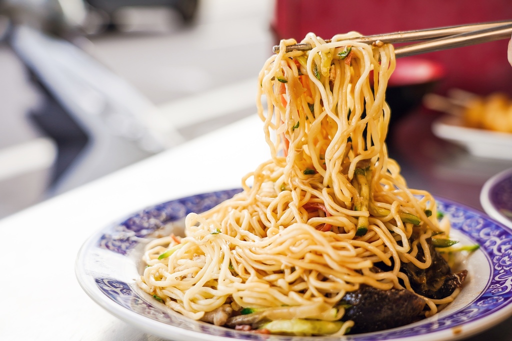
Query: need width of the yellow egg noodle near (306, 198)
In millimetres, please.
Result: 175 mm.
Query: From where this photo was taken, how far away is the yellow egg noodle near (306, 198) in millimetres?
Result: 394 mm.
